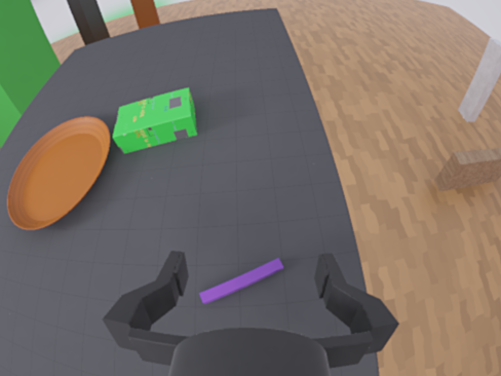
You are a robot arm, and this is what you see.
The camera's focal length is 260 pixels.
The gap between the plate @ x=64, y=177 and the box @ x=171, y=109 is 1 centimetre.
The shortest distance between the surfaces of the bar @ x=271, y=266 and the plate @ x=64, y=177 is 15 centimetres.
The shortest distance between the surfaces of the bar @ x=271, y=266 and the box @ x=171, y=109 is 16 centimetres.
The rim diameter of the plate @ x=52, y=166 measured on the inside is 17 centimetres.
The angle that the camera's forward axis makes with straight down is 34°.
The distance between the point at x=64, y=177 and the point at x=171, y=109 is 16 centimetres.
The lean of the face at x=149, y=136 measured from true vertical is 0°.
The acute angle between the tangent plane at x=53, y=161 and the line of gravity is 90°.
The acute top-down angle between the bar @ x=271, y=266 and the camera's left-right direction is 25°.
